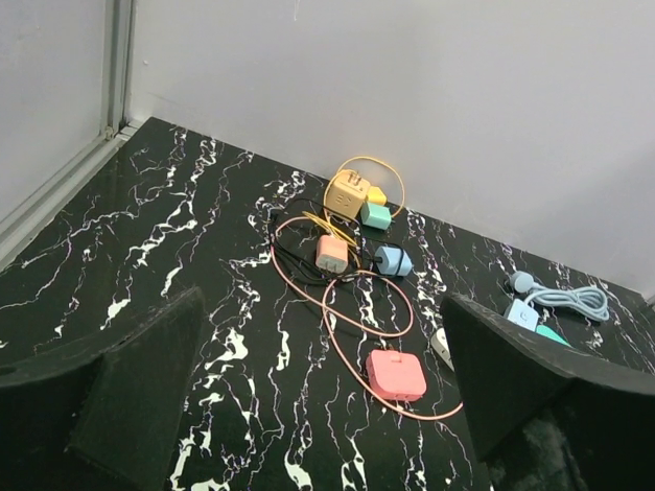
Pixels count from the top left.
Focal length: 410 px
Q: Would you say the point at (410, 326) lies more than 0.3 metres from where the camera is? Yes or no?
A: Yes
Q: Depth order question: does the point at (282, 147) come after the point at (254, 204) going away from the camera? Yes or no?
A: Yes
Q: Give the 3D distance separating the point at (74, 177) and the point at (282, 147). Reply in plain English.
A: roughly 0.332 metres
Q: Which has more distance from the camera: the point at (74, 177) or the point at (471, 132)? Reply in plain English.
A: It would be the point at (471, 132).
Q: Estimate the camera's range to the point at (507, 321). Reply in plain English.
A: It's roughly 0.114 metres from the lens.
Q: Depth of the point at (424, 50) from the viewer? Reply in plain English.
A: Close to 0.618 metres.
